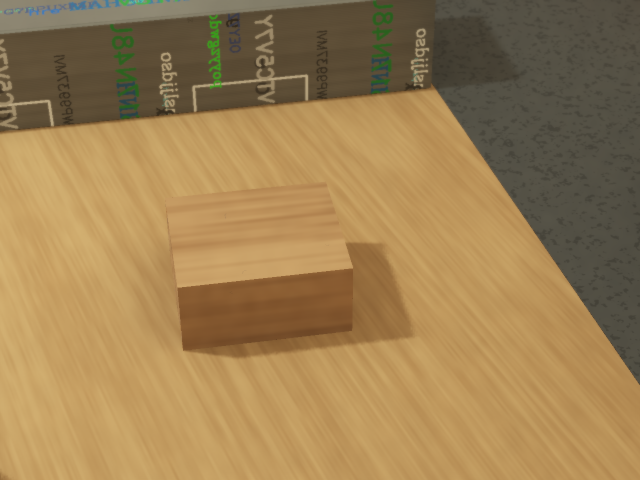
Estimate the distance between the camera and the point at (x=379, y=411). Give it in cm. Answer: roughly 33.2 centimeters
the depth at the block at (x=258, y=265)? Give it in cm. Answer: roughly 34.4 centimeters
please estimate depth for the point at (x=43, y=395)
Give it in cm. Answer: roughly 33.7 centimeters
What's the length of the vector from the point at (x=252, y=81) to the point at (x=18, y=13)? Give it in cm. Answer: roughly 8.0 centimeters
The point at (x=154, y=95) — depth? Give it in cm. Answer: roughly 43.9 centimeters
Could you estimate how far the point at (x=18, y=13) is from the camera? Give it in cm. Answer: roughly 42.5 centimeters
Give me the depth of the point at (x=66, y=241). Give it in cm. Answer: roughly 38.9 centimeters
